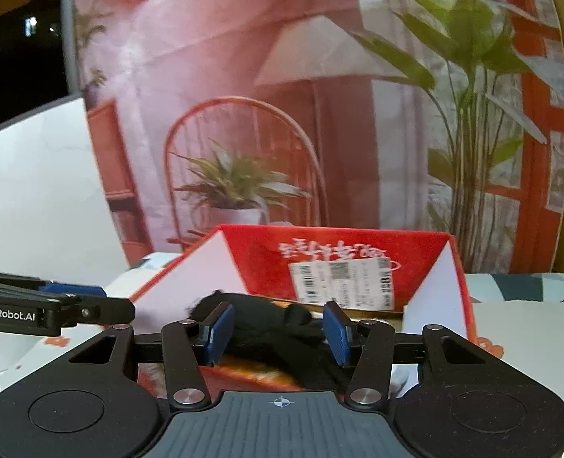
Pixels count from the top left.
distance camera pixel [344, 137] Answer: Around 56.0 centimeters
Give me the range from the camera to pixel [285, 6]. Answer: Around 47.6 centimeters
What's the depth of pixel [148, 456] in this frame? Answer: Around 3.6 centimeters
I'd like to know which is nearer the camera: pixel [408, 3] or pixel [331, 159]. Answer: Pixel [408, 3]
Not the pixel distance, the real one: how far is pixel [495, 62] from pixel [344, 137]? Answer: Around 34.4 centimeters
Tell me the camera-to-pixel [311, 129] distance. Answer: Around 57.6 centimeters
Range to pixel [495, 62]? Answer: Around 37.7 centimeters
